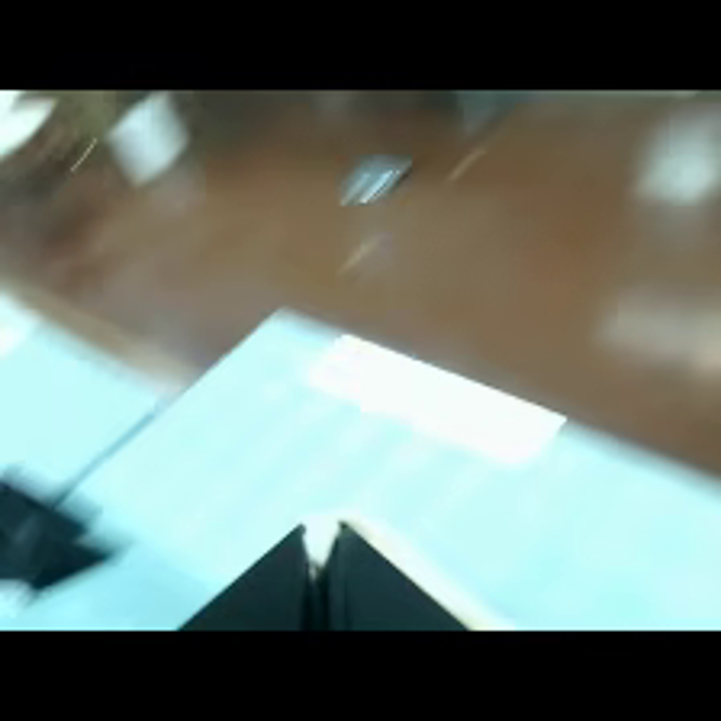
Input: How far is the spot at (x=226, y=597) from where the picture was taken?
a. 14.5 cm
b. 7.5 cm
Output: a. 14.5 cm
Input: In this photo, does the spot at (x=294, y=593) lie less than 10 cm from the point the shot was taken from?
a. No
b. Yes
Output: a. No
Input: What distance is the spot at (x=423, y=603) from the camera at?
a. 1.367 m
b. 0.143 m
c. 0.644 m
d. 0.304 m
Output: b. 0.143 m
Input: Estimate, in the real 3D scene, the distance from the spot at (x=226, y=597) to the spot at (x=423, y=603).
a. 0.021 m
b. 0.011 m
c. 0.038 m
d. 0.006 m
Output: c. 0.038 m
